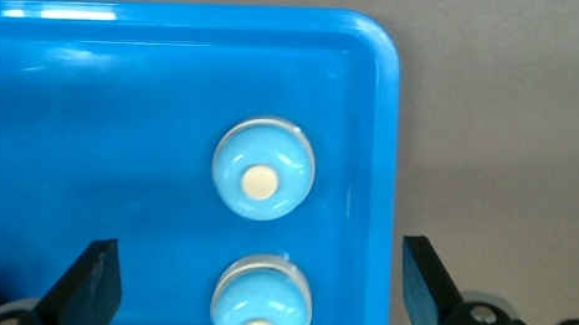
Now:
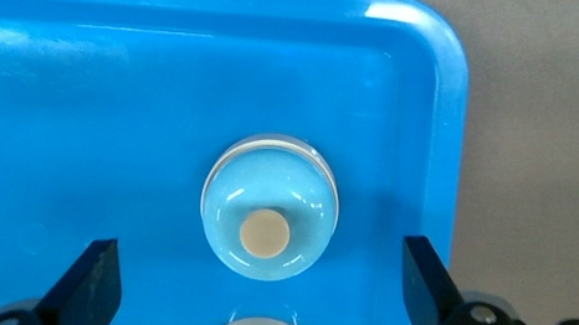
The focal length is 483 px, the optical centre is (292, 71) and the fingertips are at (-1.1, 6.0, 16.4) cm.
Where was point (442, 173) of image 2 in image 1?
[384, 136]
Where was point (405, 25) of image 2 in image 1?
[354, 31]
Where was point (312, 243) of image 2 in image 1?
[295, 191]
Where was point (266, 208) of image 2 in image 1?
[260, 166]
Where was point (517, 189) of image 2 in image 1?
[446, 149]
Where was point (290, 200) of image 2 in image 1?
[277, 160]
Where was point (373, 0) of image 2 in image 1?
[330, 14]
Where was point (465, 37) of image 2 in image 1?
[401, 38]
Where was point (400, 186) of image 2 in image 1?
[358, 151]
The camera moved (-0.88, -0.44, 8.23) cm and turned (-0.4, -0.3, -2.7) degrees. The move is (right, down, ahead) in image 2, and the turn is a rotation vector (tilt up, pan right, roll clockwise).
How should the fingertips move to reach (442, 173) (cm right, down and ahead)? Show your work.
In image 1: (384, 136)
Lens distortion: small
Without the rotation = (384, 136) rotated by (0.4, 0.3, 2.7) degrees = (383, 137)
Shift in x = 383 − 442 = -59 px
Pixels from centre = 383 − 292 = 91 px
Depth = (focal length × move right − pixels from centre × move ahead) ÷ shift = (483 × (-0.88) − 91 × 8.23) ÷ (-59) = (-425.04 − 748.93) ÷ (-59) = -1173.97 ÷ (-59) = 19.9 cm
Right of the camera = (x − centre x) × depth ÷ focal length = (442 − 292) × 19.9 ÷ 483 = 6.2 cm
Down from the camera = (y − centre y) × depth ÷ focal length = (173 − 71) × 19.9 ÷ 483 = 4.2 cm
From the fingertips = (right, down, depth) − fingertips = (6.2, 4.2, 19.9) − (-1.1, 6.0, 16.4) = (7.3, -1.8, 3.5) cm
Is that point where the fingertips would close? no
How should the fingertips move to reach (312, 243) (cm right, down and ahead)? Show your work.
In image 1: (295, 191)
Lens distortion: small
Without the rotation = (295, 191) rotated by (0.4, 0.3, 2.7) degrees = (292, 187)
Shift in y = 187 − 243 = -56 px
Pixels from centre = 187 − 71 = 116 px
Depth = (focal length × move down − pixels from centre × move ahead) ÷ shift = (483 × (-0.44) − 116 × 8.23) ÷ (-56) = (-212.52 − 954.68) ÷ (-56) = -1167.2 ÷ (-56) = 20.8 cm
Right of the camera = (x − centre x) × depth ÷ focal length = (312 − 292) × 20.8 ÷ 483 = 0.9 cm
Down from the camera = (y − centre y) × depth ÷ focal length = (243 − 71) × 20.8 ÷ 483 = 7.4 cm
From the fingertips = (right, down, depth) − fingertips = (0.9, 7.4, 20.8) − (-1.1, 6.0, 16.4) = (2.0, 1.4, 4.4) cm
Is that point where the fingertips would close? no
